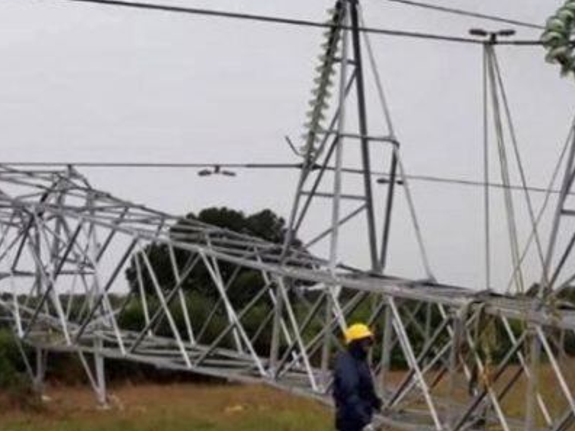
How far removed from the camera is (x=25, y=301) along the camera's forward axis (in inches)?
942

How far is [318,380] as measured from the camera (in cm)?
1439

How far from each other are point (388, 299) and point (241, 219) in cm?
3311

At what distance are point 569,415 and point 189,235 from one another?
9.12 m

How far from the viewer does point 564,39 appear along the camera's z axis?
37.5ft

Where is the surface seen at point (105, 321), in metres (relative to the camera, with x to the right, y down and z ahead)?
(-3.02, 1.79, 20.23)

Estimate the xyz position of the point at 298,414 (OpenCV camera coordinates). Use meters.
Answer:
(0.22, 3.73, 21.85)

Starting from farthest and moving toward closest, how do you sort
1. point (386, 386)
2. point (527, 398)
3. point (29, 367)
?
point (29, 367)
point (386, 386)
point (527, 398)

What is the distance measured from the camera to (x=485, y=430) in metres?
13.4

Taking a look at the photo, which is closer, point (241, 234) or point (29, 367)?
point (241, 234)

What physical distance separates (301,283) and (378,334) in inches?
356

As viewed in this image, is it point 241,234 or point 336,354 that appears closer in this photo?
point 336,354

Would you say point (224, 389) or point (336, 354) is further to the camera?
point (224, 389)

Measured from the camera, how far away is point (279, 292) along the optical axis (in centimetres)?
1490

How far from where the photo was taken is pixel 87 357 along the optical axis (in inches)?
1243

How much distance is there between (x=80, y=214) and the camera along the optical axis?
65.6 feet

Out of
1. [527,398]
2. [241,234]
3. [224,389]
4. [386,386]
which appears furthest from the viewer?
[224,389]

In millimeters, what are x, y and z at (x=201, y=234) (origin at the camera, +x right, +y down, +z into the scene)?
(-1307, 297, 18402)

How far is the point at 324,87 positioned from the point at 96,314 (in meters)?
7.27

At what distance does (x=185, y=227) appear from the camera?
18.7 m

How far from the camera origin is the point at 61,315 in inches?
781

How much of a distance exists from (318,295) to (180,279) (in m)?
3.10

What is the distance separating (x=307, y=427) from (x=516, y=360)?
693 cm
